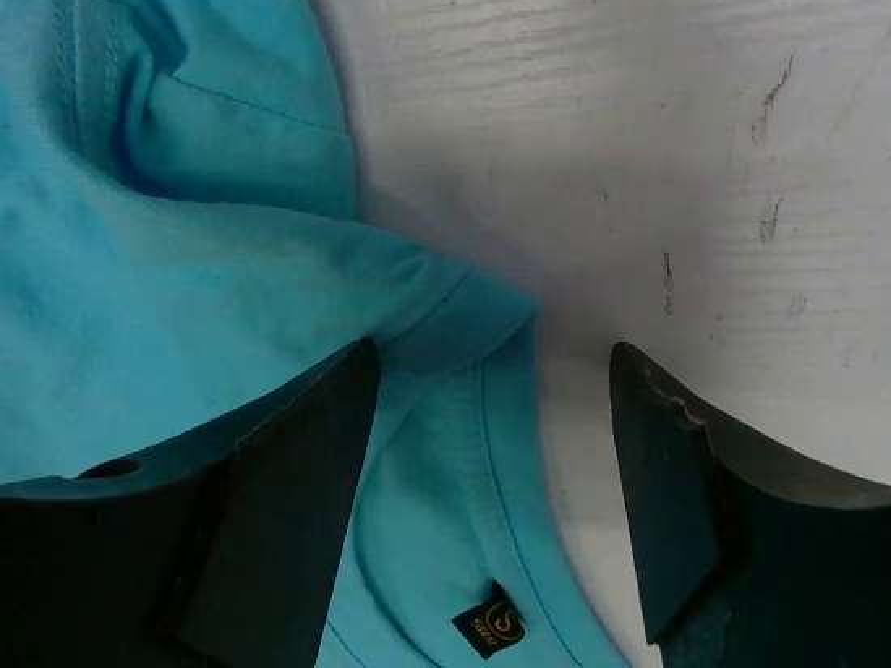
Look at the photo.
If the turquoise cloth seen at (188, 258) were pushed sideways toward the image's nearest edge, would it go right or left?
left
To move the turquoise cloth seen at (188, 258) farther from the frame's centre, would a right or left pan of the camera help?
right
